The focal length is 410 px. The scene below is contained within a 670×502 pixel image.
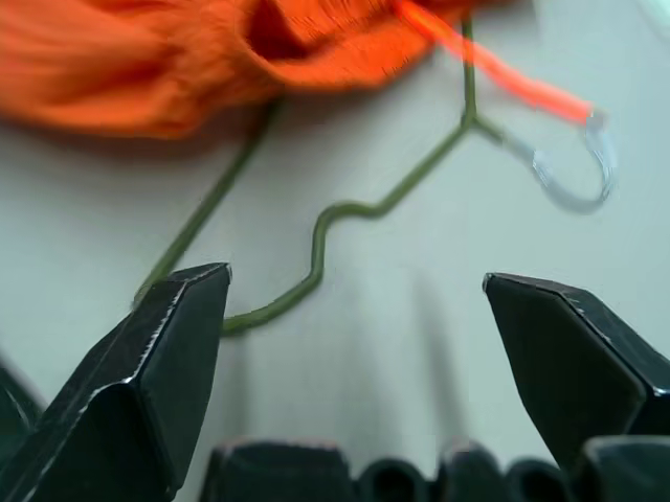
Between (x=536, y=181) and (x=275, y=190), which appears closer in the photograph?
(x=275, y=190)

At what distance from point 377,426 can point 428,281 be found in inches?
2.22

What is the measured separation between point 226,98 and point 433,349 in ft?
0.362

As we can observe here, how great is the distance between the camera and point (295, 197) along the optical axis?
15.3 centimetres

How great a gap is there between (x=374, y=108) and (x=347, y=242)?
6.5 cm

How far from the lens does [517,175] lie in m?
0.197

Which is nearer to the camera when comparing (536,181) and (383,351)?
(383,351)

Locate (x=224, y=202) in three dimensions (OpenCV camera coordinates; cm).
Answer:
(-3.6, -1.5, 14.3)

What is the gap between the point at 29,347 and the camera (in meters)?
0.112

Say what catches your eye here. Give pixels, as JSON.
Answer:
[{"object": "thin olive-green wire hanger", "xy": [345, 209]}]

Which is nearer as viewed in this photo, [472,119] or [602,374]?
[602,374]

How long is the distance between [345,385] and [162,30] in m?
0.122

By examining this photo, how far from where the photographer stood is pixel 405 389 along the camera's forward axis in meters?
0.144

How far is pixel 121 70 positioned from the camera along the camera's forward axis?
4.68 inches

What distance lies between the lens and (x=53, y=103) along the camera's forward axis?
4.66 inches

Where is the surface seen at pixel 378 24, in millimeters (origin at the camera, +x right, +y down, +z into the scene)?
(20, -91, 172)

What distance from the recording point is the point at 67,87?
118 millimetres

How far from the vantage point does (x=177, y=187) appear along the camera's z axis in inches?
5.48
